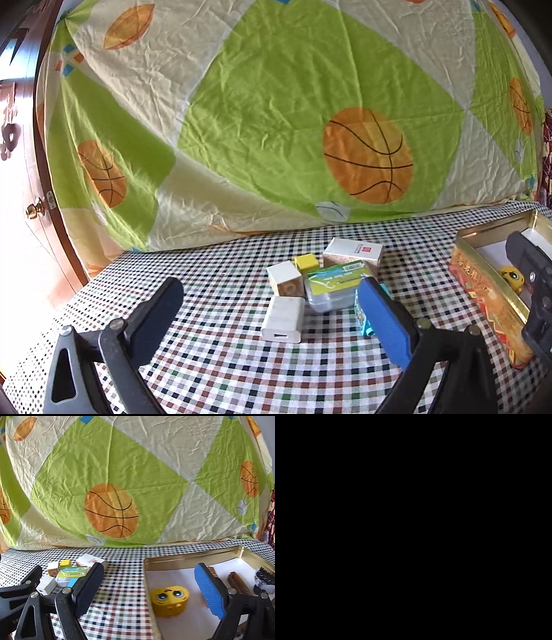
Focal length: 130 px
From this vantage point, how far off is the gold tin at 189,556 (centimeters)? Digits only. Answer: 26.9
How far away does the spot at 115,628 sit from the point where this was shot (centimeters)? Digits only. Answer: 14.9
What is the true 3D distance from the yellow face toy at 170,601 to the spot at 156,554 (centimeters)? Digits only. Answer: 21.8
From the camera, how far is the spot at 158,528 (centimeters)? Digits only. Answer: 38.0
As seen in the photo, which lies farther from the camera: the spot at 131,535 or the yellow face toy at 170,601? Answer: spot at 131,535
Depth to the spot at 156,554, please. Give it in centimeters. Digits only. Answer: 37.6
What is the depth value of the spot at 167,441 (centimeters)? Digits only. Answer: 30.9
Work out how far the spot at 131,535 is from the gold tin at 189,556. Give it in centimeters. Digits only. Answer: 18.1
